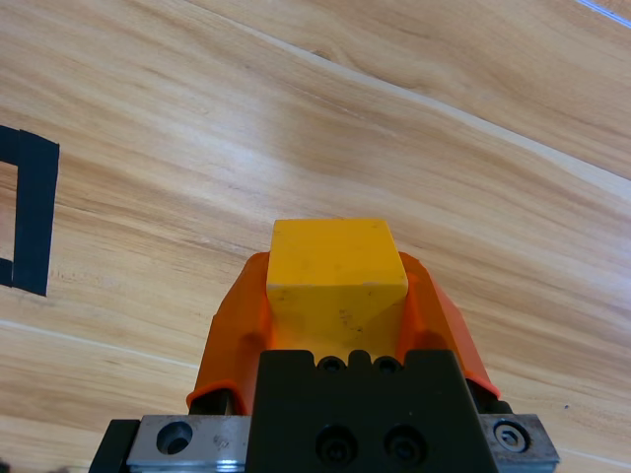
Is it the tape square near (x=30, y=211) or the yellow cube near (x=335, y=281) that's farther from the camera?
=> tape square
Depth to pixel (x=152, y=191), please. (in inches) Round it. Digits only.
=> 9
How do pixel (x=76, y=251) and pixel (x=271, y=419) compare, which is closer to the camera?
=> pixel (x=271, y=419)
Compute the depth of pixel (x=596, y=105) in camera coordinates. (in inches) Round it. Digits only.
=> 8
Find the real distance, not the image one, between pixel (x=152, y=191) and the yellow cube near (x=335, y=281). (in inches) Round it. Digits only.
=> 6
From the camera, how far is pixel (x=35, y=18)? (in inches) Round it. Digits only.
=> 7
